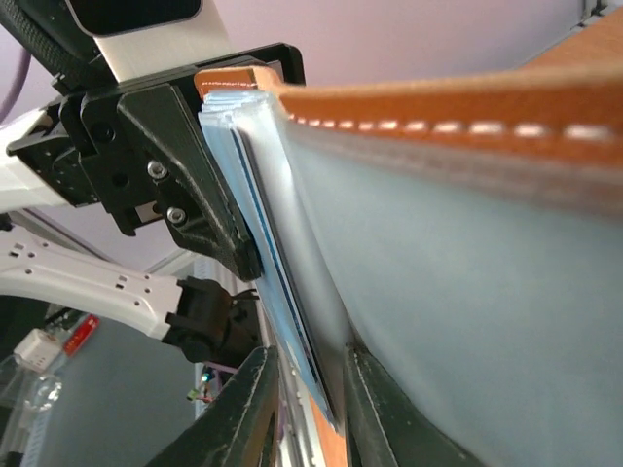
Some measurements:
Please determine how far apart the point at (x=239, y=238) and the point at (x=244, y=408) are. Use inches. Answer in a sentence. Measured in 3D, the distance from the point at (x=239, y=238) to the point at (x=244, y=408) is 1.9 in.
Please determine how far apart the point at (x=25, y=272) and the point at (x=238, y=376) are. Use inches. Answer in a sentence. Measured in 3D, the distance from the point at (x=25, y=272) to the point at (x=238, y=376) is 16.0 in.
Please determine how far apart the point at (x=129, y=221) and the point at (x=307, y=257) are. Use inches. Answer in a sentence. Measured in 3D, the distance from the point at (x=129, y=221) to the point at (x=307, y=257) is 4.7 in.
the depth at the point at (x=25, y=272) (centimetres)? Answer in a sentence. Looking through the camera, the point at (x=25, y=272) is about 37.9 cm away.
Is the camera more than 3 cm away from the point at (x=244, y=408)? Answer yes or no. Yes
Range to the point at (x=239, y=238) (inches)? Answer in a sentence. In camera coordinates, the point at (x=239, y=238) has a depth of 4.0 in.
